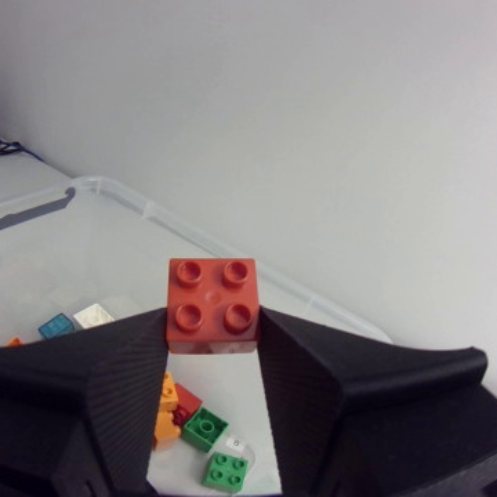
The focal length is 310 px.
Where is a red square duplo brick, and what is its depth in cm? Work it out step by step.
Position in the image: (213, 285)
Opposite edges: (212, 258), (212, 352)
Size in pixels = 352 - 258 = 94 px
True size ≈ 3.2 cm
Depth = focal length × true size / size in pixels = 310 × 3.2 / 94 = 10.6 cm
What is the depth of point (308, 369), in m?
0.06
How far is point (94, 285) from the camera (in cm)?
30.2
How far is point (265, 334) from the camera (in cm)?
8.8
